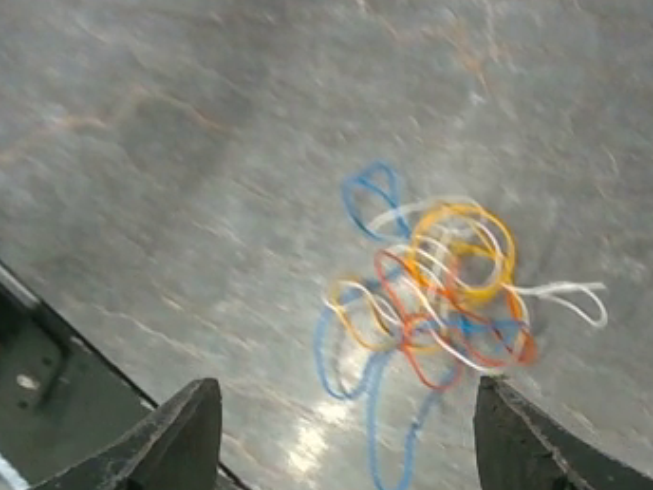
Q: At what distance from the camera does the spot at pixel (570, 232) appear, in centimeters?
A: Around 41 centimeters.
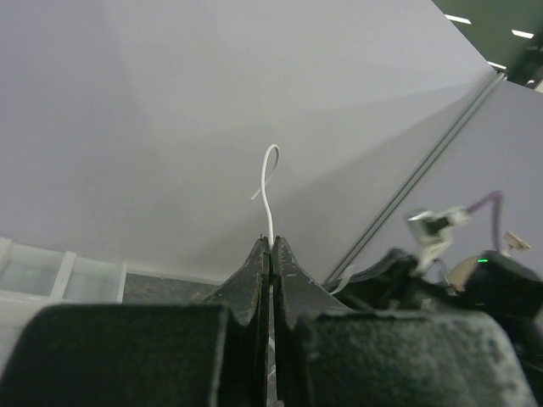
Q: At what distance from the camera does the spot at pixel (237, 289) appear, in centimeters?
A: Around 9 centimeters.
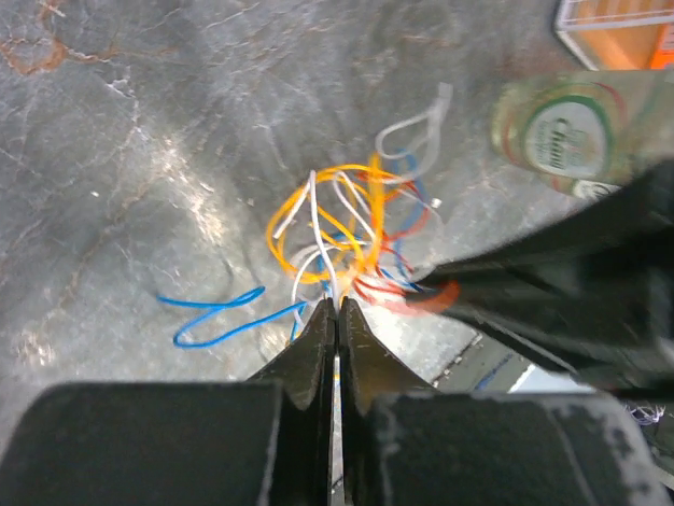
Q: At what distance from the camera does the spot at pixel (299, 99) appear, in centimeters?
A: Around 19 centimeters.
